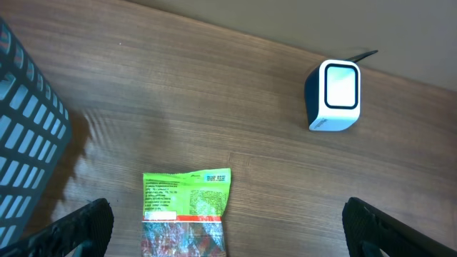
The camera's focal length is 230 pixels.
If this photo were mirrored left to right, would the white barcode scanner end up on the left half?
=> yes
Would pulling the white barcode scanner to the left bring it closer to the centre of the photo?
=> yes
